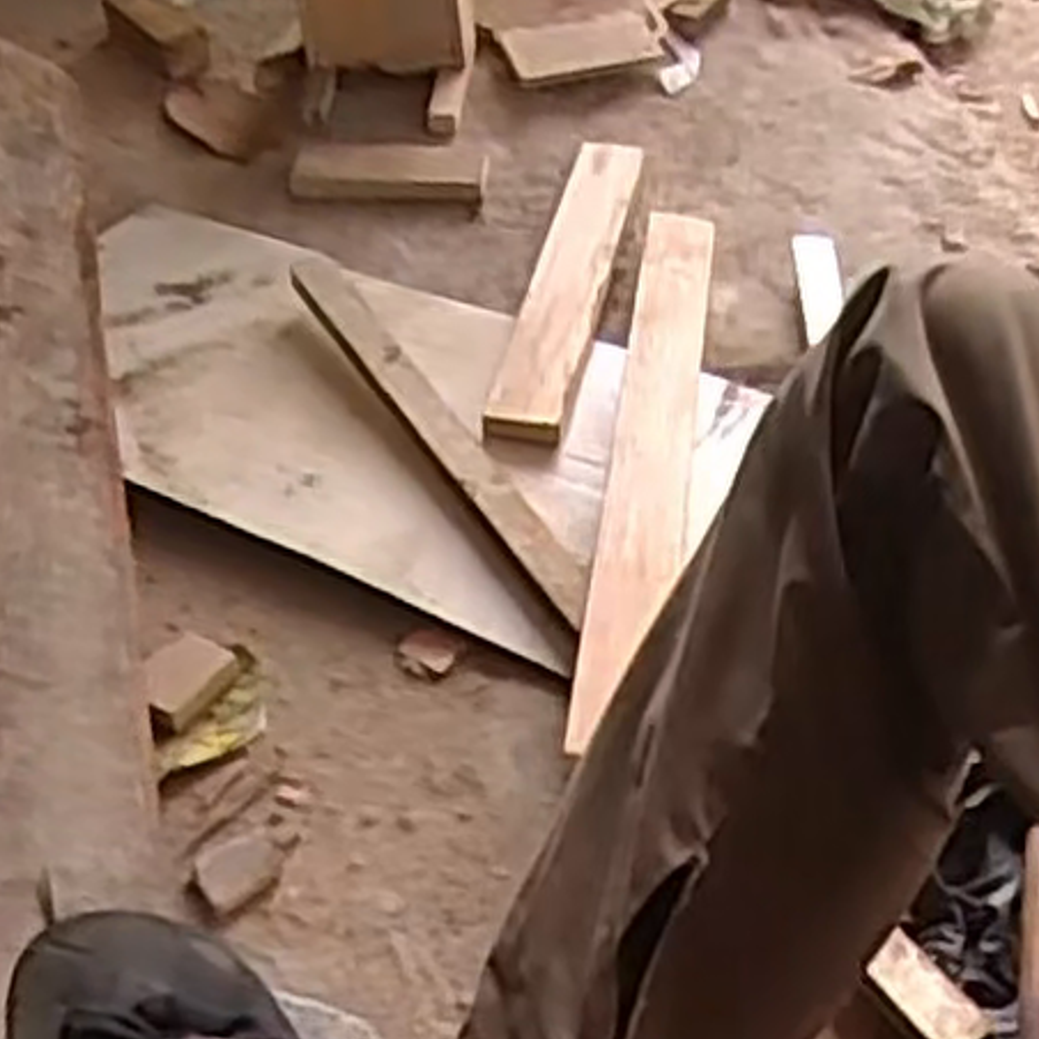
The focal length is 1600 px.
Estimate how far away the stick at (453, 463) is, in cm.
105.1
